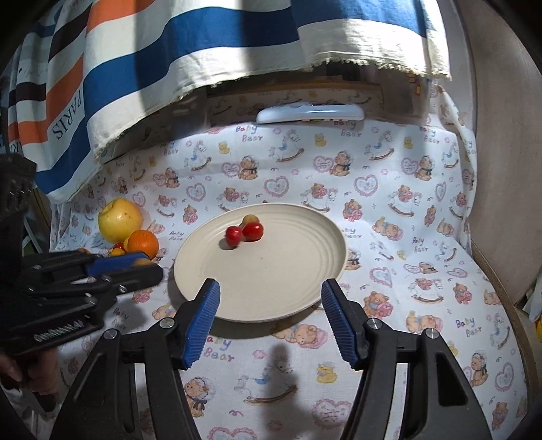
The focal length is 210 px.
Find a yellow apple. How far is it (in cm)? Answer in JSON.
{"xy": [121, 217], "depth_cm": 28.4}
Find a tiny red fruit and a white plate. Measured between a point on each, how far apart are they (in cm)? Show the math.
Tiny red fruit: pixel (253, 229), depth ~ 26.5 cm
White plate: pixel (270, 278), depth ~ 21.5 cm
Offset across the image ~ 5.5 cm
Depth offset = 26.5 - 21.5 = 5.0 cm
Total distance = sqrt(offset across the image**2 + depth offset**2) = sqrt(5.5**2 + 5.0**2) = 7.4 cm
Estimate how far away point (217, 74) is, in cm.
18.3
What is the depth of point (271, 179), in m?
0.293
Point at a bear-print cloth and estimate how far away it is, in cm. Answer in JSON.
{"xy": [398, 188], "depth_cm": 25.4}
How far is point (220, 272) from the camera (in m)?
0.232
